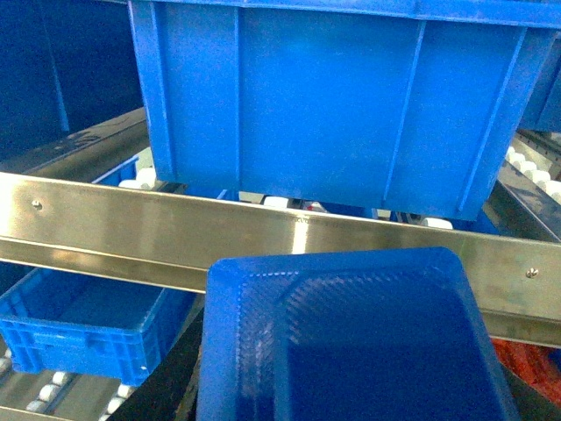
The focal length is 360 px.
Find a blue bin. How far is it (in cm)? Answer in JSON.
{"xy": [379, 104], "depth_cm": 27.6}
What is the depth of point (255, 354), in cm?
6.2
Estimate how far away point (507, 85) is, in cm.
25.7
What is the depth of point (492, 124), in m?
0.269
